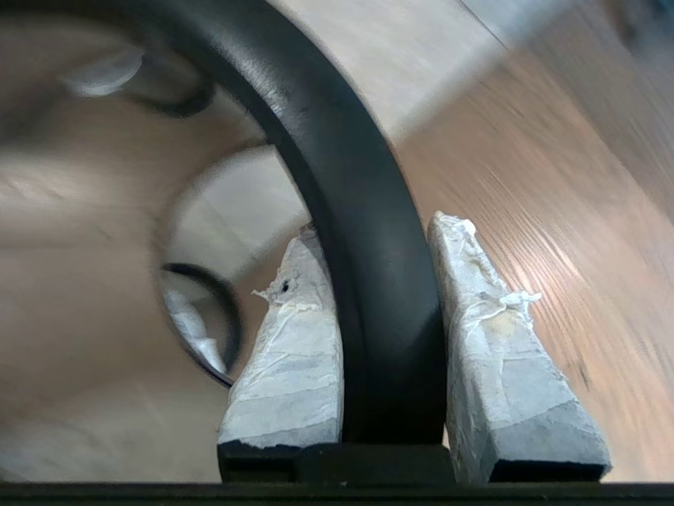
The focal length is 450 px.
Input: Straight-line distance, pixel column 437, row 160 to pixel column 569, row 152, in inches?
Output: About 8.8 in apart.
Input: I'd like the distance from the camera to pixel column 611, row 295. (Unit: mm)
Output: Around 649 mm.
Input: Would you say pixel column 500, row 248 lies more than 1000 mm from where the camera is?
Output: Nope
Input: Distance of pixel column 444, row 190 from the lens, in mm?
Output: Looks like 779 mm.
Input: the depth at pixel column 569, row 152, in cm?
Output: It's roughly 76.4 cm from the lens.
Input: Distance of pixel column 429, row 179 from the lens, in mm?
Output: Roughly 796 mm from the viewpoint.
